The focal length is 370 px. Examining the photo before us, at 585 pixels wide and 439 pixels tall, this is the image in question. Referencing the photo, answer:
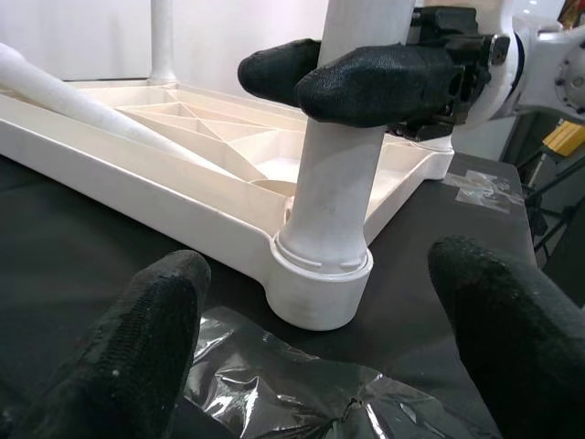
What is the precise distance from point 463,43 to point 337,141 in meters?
0.070

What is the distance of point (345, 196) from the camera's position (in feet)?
0.582

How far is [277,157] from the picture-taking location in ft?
1.434

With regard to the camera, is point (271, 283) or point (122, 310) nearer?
point (122, 310)

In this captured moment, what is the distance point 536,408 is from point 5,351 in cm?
19.4

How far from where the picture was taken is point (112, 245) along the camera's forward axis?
0.240 meters

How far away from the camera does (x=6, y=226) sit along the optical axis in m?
0.242

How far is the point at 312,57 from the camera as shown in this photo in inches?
7.02

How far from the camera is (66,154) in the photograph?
0.930 ft

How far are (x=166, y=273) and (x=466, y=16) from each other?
0.177 meters

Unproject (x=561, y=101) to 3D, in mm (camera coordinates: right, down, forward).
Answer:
(151, -68, 211)

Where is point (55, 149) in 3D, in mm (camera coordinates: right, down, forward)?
(-190, -56, 289)

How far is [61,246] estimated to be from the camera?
23.3 centimetres

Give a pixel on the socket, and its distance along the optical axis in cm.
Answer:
(320,293), 19.3 cm

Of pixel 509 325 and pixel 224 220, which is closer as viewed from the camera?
pixel 509 325

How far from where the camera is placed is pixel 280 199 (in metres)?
0.229

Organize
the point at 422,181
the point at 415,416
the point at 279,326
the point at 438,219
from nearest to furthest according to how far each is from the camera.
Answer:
the point at 415,416, the point at 279,326, the point at 438,219, the point at 422,181

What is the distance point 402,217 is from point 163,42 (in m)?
0.446
